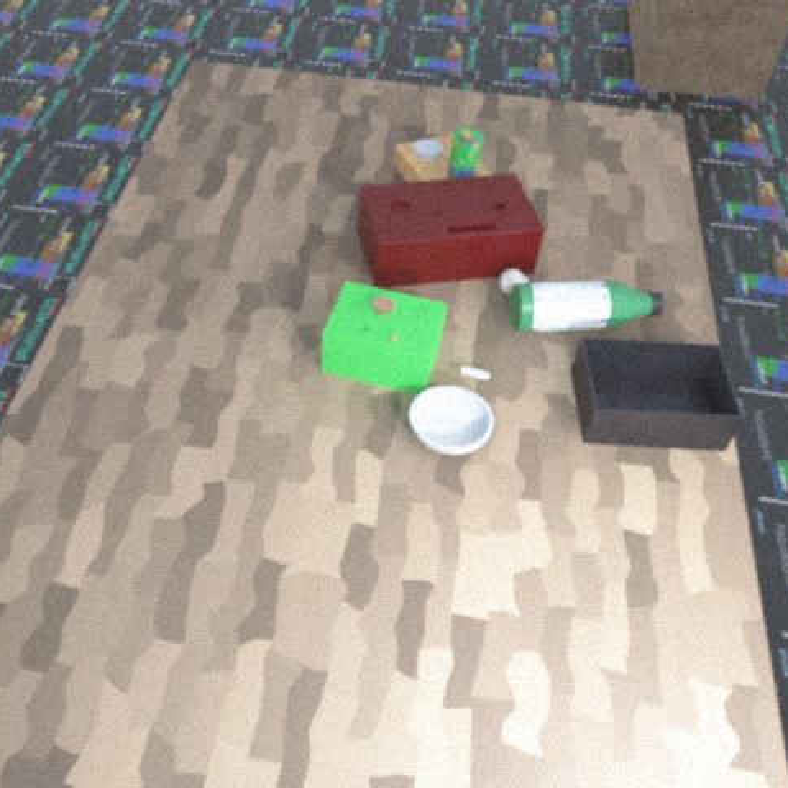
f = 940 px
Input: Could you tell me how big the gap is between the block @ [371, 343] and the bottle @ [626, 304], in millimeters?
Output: 91
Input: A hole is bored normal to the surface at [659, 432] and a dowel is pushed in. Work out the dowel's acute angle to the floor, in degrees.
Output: 0
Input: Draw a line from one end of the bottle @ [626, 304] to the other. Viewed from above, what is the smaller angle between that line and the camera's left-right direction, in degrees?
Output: 7
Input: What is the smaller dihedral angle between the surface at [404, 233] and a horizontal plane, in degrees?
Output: 2
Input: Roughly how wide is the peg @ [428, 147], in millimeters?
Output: 40
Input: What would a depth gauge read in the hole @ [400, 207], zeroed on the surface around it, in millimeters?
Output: 5
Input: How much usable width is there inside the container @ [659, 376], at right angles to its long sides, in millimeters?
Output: 102
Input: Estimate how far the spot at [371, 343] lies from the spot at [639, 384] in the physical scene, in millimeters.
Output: 314
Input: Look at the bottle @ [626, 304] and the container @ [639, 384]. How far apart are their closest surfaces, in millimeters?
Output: 51
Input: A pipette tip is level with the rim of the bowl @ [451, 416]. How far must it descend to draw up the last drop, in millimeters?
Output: 23
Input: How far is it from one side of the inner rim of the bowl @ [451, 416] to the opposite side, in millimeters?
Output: 82
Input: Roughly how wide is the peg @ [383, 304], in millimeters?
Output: 24
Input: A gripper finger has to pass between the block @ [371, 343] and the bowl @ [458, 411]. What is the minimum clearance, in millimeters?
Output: 12
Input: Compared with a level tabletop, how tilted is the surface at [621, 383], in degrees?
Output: 1
